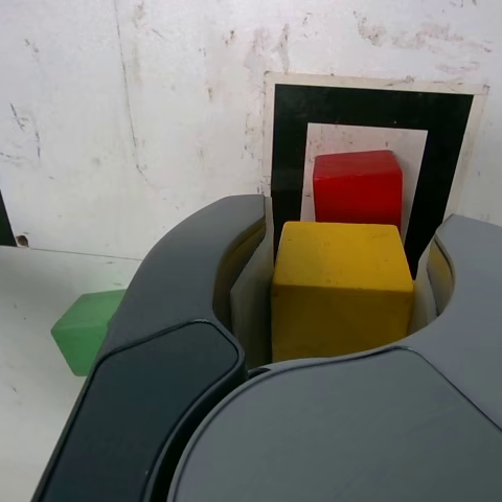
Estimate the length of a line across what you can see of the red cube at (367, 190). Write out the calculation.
Real size ≈ 3.8 cm
Endpoints: (314, 190), (402, 190)
Apparent size = 402 - 314 = 88 px
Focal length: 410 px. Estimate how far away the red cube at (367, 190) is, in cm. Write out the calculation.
Distance = focal length * real size / apparent size = 410 * 3.8 / 88 = 17.7 cm
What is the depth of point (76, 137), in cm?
23.4
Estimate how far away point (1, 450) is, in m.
0.394
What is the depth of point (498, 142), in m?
0.204
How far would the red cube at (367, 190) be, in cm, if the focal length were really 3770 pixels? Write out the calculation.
Distance = focal length * real size / apparent size = 3770 * 3.8 / 88 = 162.8 cm
